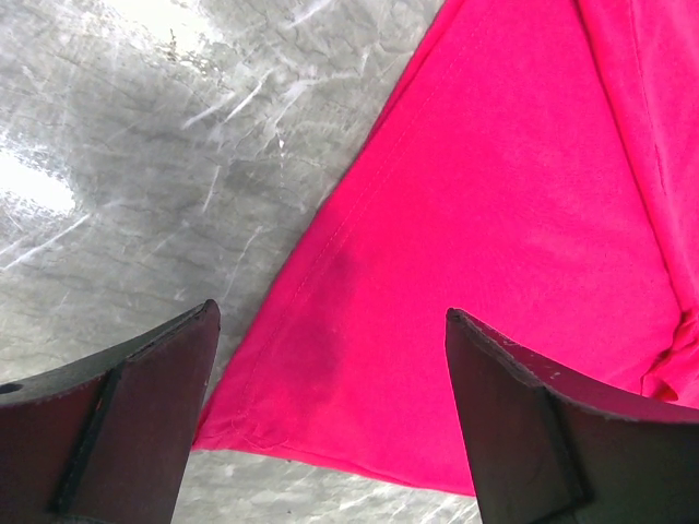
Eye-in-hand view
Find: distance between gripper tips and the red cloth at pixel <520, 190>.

6.1 in

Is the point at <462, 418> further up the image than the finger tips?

no

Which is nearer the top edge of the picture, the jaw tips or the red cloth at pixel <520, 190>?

the red cloth at pixel <520, 190>

